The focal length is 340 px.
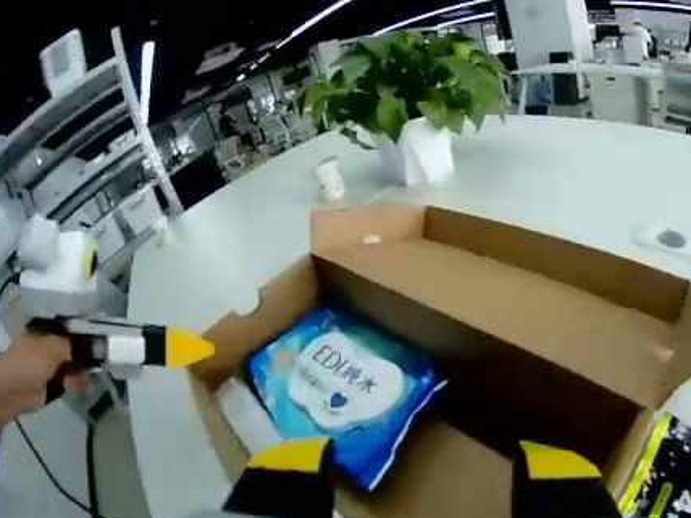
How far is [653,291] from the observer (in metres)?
0.186

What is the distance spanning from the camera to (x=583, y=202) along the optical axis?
38.6 cm

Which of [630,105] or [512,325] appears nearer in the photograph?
[512,325]

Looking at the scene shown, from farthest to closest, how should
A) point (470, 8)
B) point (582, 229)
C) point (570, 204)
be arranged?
point (470, 8) → point (570, 204) → point (582, 229)

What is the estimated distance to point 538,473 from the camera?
0.071 metres

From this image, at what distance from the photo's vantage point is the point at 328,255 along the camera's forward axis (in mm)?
305

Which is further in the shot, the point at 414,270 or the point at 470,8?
the point at 470,8

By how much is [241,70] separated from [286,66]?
89.2cm

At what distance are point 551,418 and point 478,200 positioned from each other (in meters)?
0.399

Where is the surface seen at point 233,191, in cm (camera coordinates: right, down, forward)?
(-46.0, -27.2, 130.6)

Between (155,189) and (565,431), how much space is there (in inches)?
100.84

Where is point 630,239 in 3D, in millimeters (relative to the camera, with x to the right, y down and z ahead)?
(321, -30, 289)

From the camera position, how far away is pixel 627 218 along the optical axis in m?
0.322

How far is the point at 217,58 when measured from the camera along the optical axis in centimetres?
489.6

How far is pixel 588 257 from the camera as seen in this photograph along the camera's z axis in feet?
0.776

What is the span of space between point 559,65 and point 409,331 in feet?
13.086

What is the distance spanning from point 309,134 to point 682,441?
6.066 m

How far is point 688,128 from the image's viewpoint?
4.806ft

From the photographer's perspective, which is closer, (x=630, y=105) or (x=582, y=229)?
(x=582, y=229)

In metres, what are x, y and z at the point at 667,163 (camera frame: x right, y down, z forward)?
(0.574, -0.199, 0.399)

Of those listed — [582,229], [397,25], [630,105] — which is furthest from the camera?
[397,25]

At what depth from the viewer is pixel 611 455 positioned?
10.2 cm

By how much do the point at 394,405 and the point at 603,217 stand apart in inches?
14.10
